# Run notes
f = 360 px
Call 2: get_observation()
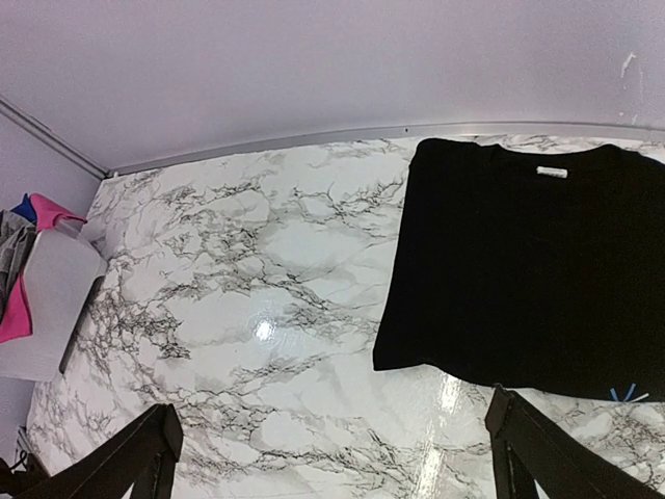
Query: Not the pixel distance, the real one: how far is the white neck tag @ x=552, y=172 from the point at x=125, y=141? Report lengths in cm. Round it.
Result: 76
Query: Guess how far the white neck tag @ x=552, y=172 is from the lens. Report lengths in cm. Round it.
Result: 30
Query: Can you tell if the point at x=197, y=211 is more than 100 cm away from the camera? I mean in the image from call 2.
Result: No
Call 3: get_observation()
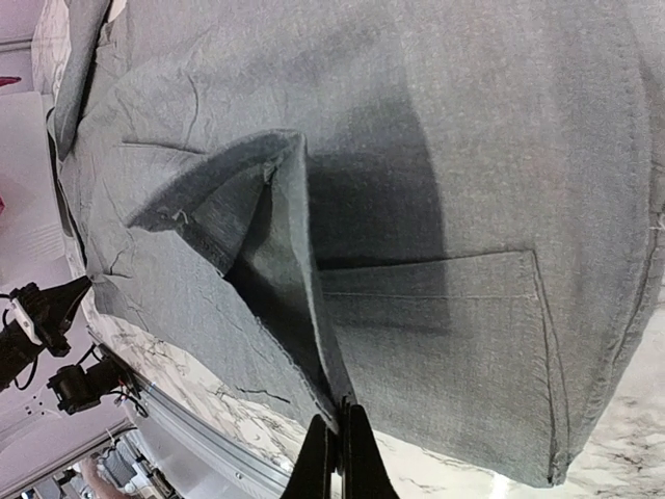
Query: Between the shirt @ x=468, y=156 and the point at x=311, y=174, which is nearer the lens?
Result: shirt @ x=468, y=156
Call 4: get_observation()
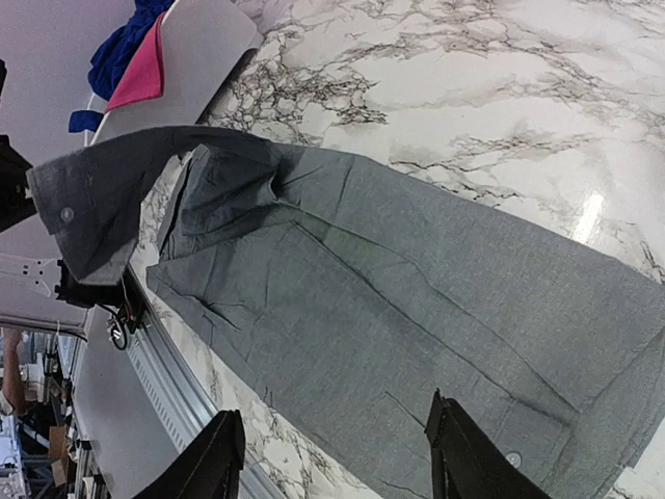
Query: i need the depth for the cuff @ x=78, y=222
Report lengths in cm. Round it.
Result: 24
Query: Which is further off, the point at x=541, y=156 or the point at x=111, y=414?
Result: point at x=111, y=414
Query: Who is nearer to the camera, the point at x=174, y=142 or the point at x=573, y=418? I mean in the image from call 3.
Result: point at x=573, y=418
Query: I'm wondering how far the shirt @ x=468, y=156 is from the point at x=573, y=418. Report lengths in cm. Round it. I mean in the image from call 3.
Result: 12
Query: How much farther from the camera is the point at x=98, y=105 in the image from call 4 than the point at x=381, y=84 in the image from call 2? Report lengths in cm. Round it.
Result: 22
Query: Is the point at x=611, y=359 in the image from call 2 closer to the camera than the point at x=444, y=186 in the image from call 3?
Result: No
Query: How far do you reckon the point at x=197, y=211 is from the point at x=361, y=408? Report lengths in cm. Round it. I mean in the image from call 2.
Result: 39
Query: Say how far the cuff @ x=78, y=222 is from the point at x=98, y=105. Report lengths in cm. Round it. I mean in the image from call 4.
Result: 53
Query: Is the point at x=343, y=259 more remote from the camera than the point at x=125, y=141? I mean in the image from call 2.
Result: No
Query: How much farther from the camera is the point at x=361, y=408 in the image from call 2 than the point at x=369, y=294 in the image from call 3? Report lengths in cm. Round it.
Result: 15
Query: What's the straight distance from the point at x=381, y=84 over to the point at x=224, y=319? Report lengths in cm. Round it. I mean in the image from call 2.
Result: 34
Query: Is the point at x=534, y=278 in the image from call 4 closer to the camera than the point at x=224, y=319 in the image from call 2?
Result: Yes
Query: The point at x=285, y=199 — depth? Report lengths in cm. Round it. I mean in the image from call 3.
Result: 16
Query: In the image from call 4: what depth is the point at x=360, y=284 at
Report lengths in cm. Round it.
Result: 31
